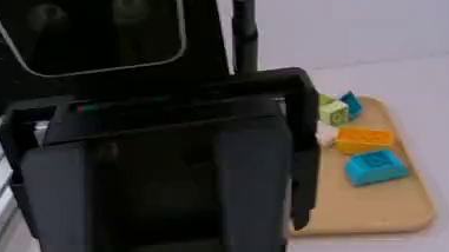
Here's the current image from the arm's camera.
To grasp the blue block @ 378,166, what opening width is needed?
Looks like 3.6 cm.
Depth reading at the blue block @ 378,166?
52.6 cm, roughly.
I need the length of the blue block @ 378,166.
Maybe 6.2 cm.
